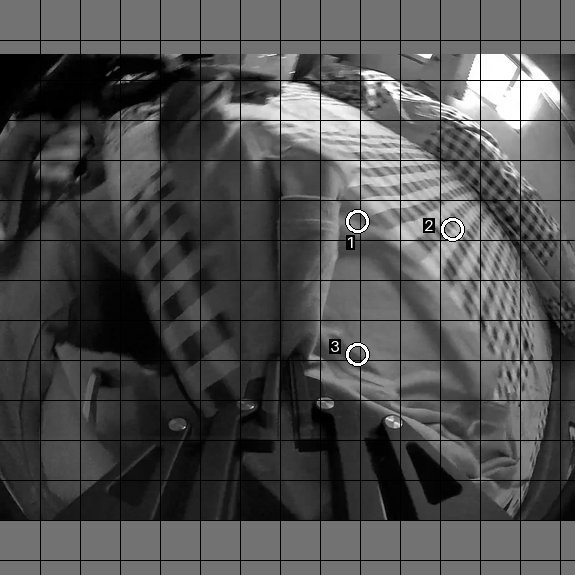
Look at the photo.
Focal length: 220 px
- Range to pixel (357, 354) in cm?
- Roughly 15.5 cm from the viewpoint.
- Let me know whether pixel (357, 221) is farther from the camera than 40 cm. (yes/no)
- No
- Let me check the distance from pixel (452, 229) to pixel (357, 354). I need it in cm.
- About 34.4 cm, straight-line.
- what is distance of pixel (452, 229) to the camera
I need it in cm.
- About 30.3 cm from the camera.
